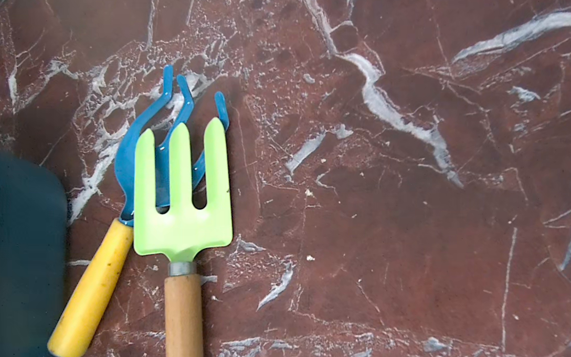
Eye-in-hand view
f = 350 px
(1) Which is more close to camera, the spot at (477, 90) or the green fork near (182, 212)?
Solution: The spot at (477, 90).
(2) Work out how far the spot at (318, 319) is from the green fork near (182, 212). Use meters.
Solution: Approximately 0.119 m.
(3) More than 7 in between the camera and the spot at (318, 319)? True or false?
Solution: True.
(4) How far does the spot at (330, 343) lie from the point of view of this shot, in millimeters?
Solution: Approximately 206 mm.
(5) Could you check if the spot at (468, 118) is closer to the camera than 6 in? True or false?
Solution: False.
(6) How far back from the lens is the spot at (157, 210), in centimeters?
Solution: Approximately 26.7 cm.
